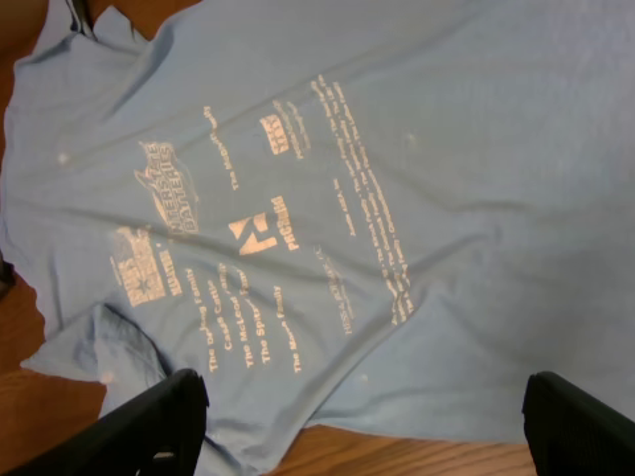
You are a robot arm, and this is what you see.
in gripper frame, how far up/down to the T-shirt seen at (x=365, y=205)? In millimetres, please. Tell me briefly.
The gripper should go 63 millimetres down.
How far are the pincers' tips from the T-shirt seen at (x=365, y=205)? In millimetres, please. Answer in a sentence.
From the end effector fingertips to the T-shirt it is 295 millimetres.
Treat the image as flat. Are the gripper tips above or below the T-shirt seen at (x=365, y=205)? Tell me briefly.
The gripper tips appear below the T-shirt seen at (x=365, y=205) in the image.
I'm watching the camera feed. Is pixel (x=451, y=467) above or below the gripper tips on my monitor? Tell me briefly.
Pixel (x=451, y=467) appears below the gripper tips in the frame.
